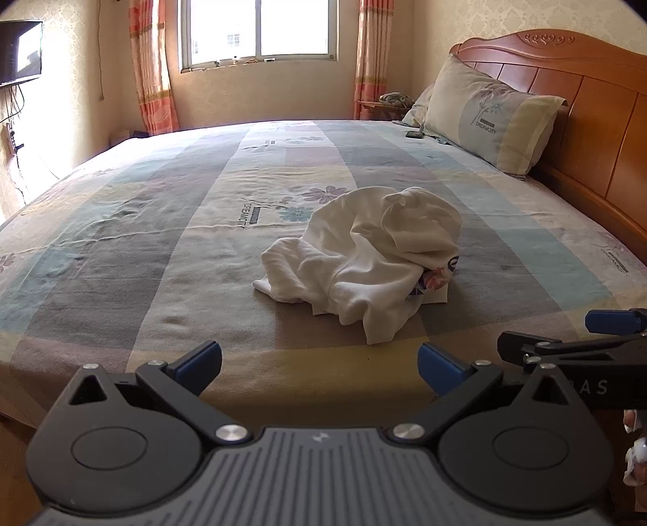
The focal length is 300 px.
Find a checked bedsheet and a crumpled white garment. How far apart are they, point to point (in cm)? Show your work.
Checked bedsheet: pixel (161, 251), depth: about 44.6 cm
Crumpled white garment: pixel (364, 259), depth: about 32.4 cm
Difference in the image plane: about 30.9 cm
Depth difference = 44.6 - 32.4 = 12.2 cm
Distance = sqrt(difference in the image plane^2 + depth difference^2) = sqrt(30.9^2 + 12.2^2) = 33.2 cm
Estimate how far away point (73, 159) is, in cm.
158.3
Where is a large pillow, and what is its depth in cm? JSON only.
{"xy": [489, 113], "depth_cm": 84.4}
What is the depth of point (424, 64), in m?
1.926
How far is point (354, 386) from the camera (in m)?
0.278
